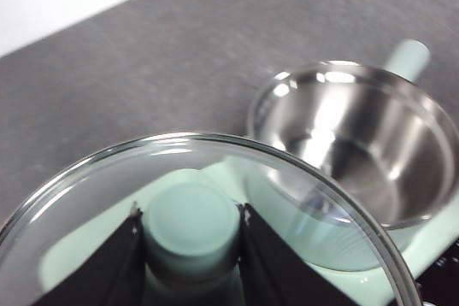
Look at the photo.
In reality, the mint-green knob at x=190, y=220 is 0.025 meters wide.
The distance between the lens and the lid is 0.168 meters.
